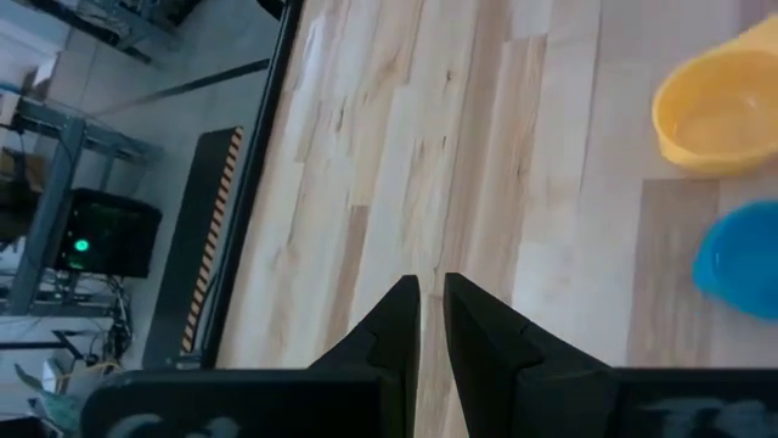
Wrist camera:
If the image were displayed upside down on a monitor, which of the medium blue cup seen at column 736, row 263 or the yellow cup seen at column 714, row 111 would a viewer see further down the screen? The yellow cup.
Sliding a ruler held flat across the picture from its bottom edge upward, which of the yellow cup seen at column 714, row 111 or the medium blue cup seen at column 736, row 263 does the ruler reach first? The medium blue cup.
Would someone who claims the medium blue cup seen at column 736, row 263 lies left of the image centre be mistaken? Yes.
Would a small pan to the right move the yellow cup seen at column 714, row 111 closer to the edge of the picture? No.
To back away from the yellow cup seen at column 714, row 111, should the gripper move toward the right or left side of the image? Left.
